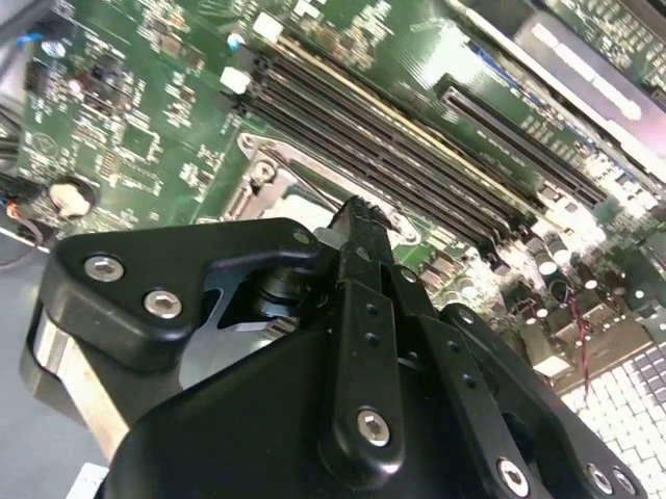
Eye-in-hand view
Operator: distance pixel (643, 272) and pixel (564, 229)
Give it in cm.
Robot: 4.7
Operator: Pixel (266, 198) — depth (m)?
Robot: 0.200
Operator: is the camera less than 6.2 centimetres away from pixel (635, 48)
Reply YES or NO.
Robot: NO.
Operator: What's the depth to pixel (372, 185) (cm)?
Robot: 19.8
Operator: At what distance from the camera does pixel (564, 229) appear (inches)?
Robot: 8.0
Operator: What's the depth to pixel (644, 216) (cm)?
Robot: 19.6
